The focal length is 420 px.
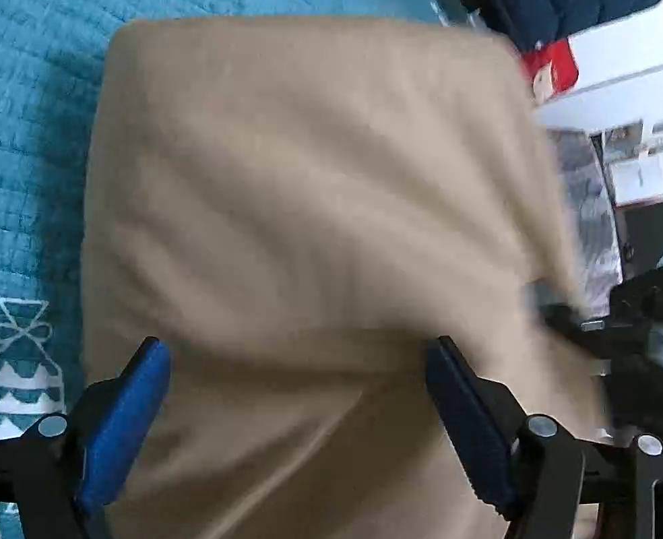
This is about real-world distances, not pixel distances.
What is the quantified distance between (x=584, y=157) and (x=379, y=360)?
111.4 cm

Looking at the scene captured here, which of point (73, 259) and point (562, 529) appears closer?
point (562, 529)

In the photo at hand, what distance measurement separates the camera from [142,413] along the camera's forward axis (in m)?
0.090

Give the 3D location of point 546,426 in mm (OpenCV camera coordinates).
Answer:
(47, 34, 76)

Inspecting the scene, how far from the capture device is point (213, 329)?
4.81 inches

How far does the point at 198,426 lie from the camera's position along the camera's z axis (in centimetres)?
12.3

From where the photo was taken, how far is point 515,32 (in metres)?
0.838

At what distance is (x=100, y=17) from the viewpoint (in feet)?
0.577

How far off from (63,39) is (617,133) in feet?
7.520

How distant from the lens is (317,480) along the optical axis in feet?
0.395

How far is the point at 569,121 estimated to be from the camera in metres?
1.647

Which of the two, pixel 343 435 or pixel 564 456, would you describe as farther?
pixel 343 435

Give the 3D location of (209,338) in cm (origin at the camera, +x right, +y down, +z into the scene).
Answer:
(-3.7, 2.2, 12.2)

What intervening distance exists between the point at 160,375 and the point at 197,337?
0.021 metres

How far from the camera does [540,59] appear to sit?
4.109ft

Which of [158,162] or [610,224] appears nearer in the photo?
[158,162]

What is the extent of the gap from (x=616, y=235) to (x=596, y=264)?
9.7 cm

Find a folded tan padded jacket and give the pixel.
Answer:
(312, 178)
